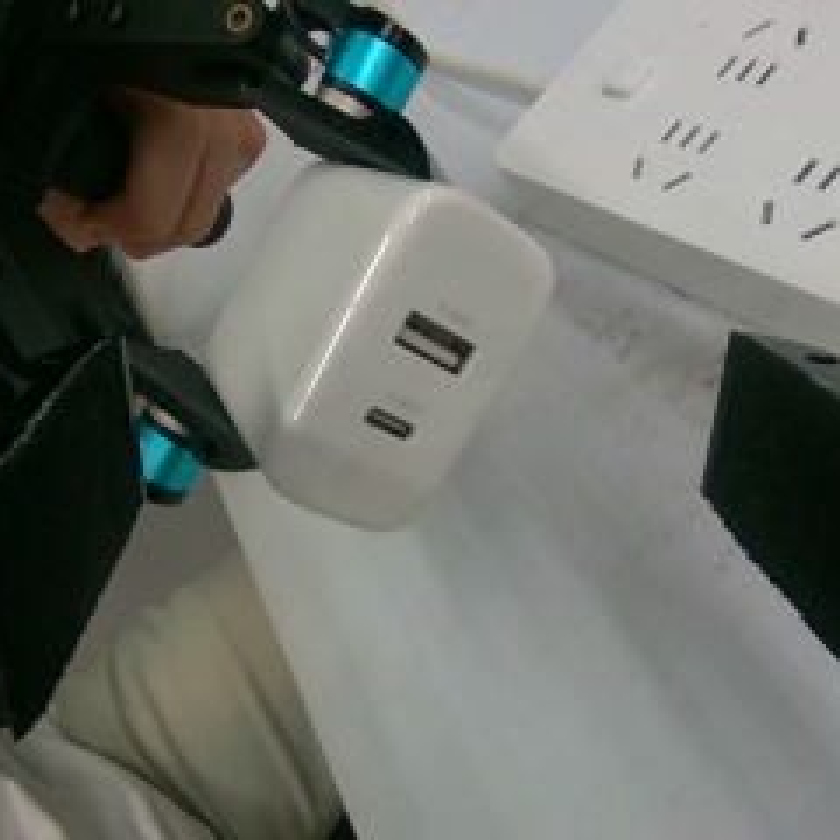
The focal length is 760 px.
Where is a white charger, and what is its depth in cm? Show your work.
Location: (393, 292)
Endpoints: (283, 495), (449, 187)
Apparent span = √((449 − 283)² + (495 − 187)²) = 350 px
Actual span ≈ 4.7 cm
Depth = focal length × actual span ÷ apparent span = 760 × 4.7 ÷ 350 = 10.2 cm
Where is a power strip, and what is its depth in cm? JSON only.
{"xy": [824, 159], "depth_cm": 19.2}
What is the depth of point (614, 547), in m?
0.206
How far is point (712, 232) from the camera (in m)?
0.200
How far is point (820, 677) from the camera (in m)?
0.168
